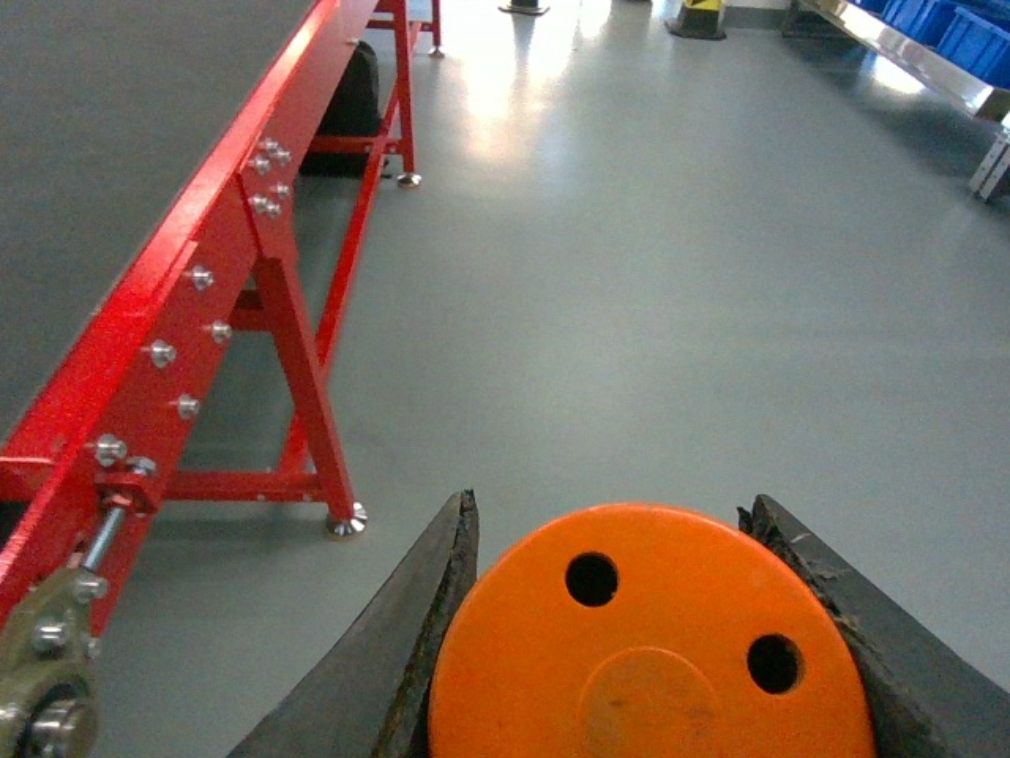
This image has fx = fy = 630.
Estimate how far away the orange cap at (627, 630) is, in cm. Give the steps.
True size ≈ 4.2 cm
Edge pixels: (448, 630), (838, 630)
Apparent size = 838 − 448 = 390 px
Distance from the camera = focal length × true size ÷ apparent size = 630 × 4.2 ÷ 390 = 6.8 cm
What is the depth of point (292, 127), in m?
0.767
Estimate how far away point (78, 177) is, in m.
0.549
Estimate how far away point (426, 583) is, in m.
0.076
